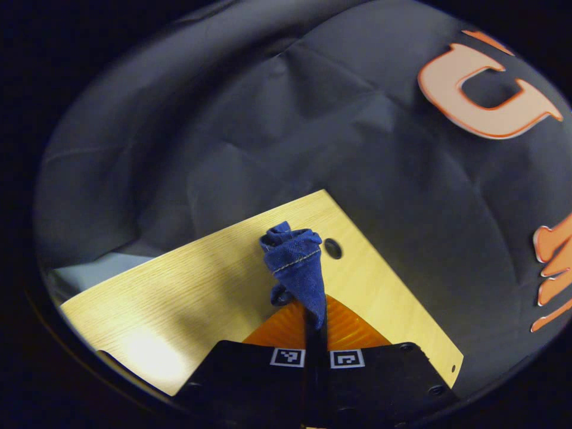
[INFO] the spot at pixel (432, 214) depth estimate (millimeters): 402
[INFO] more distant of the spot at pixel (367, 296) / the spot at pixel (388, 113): spot at pixel (367, 296)
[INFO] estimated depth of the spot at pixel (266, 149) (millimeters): 547
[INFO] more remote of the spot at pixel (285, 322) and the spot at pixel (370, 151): spot at pixel (370, 151)
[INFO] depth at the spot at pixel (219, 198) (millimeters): 613
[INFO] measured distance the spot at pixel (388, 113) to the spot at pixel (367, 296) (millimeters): 567
